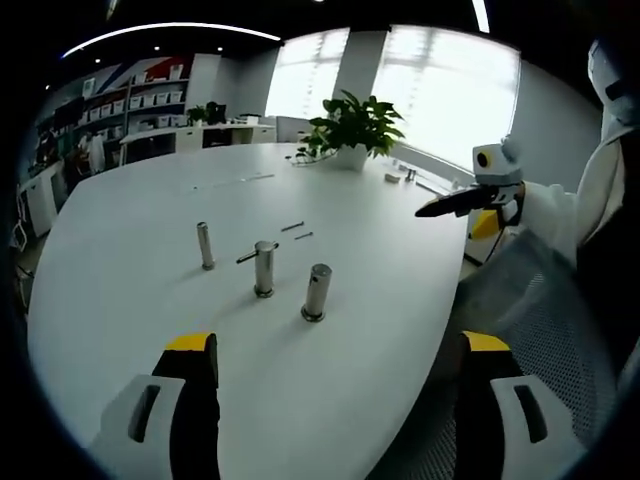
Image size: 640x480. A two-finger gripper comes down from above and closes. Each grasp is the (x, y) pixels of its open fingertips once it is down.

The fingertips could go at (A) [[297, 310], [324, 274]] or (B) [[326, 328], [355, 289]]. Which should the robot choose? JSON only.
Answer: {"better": "A", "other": "misses"}

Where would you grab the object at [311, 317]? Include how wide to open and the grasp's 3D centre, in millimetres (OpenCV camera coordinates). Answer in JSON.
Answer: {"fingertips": [[296, 288], [336, 298]], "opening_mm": 41, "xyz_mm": [-18, 49, 207]}

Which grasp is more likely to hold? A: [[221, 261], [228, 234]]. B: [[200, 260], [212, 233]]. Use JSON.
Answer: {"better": "B", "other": "misses"}

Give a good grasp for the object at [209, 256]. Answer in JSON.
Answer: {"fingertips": [[200, 259], [210, 234]]}

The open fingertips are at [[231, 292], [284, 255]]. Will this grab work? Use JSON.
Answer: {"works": true}

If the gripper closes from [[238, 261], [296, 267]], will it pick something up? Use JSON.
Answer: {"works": true}

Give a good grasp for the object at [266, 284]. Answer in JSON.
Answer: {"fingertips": [[246, 263], [275, 280]]}

